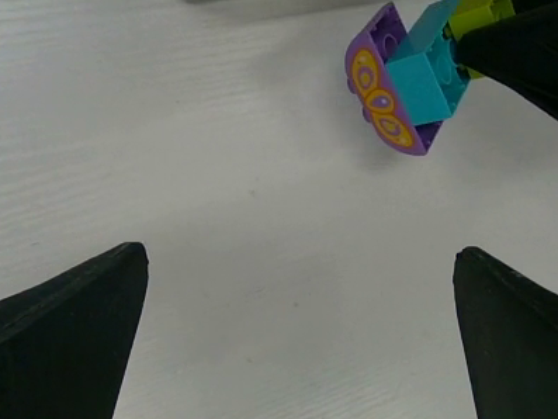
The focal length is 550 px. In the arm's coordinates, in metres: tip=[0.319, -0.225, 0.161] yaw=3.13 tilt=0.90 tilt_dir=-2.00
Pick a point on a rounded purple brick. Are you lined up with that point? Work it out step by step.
Rounded purple brick: at (375, 94)
Going straight down, the gripper lands at: (180, 207)
Gap right in the picture ≈ 0.072 m
Gap up in the picture ≈ 0.053 m
Picture right, in the arm's axes = (cos(yaw), sin(yaw)) = (cos(3.13), sin(3.13)) = (-1.000, 0.012)
Picture up, in the arm's axes = (-sin(yaw), cos(yaw)) = (-0.012, -1.000)
Move = gap right × picture right + gap up × picture up = 0.072 × (-1.000, 0.012) + 0.053 × (-0.012, -1.000) = (-0.073, -0.052) m
New position = tip + move = (0.319, -0.225) + (-0.073, -0.052) = (0.246, -0.277) m
Length of the move = √((-0.073)² + (-0.052)²) = 0.090 m
Lined up (within 0.02 m)? 0.090 ≥ 0.02, so no
